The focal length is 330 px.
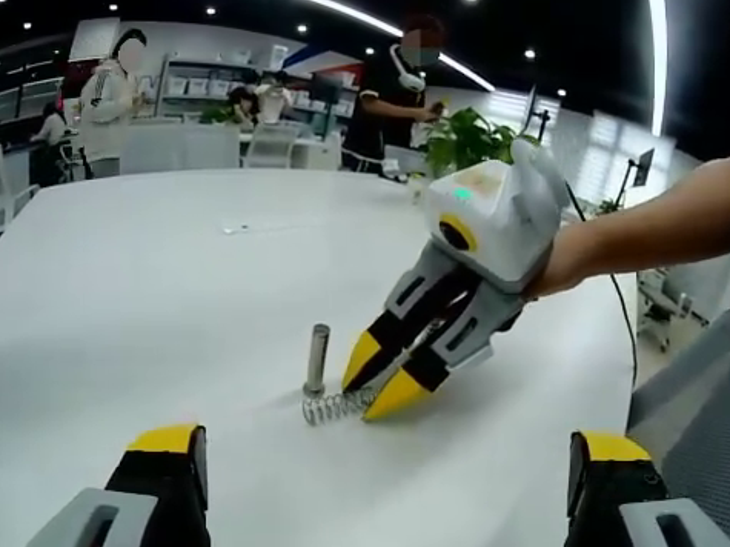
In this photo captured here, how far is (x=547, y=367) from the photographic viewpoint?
301 millimetres

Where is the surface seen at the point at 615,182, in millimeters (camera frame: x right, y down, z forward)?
(3579, -1379, 3553)

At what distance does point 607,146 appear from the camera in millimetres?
3555

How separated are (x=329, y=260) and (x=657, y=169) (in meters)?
5.147

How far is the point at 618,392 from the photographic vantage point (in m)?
0.267

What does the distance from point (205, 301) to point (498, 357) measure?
309mm

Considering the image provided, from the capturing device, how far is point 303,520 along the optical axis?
13.6 centimetres

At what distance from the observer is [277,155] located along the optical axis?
9.637 ft

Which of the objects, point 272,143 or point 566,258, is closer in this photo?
point 566,258

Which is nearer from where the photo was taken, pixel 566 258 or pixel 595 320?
pixel 566 258

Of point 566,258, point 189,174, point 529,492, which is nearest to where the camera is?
point 529,492

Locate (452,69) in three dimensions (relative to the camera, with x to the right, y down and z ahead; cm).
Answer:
(142.1, -355.0, 469.6)

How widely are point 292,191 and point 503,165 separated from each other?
2.422 ft

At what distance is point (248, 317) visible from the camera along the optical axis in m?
0.300

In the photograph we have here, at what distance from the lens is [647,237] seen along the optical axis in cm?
19.3

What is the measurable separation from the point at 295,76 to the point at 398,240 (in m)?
5.074

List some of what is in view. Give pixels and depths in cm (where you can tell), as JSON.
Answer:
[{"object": "spring", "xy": [328, 404], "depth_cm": 21.9}, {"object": "white table", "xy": [96, 303]}, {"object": "plant", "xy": [467, 142], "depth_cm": 83.7}]

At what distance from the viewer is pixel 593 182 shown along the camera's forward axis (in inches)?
149.55
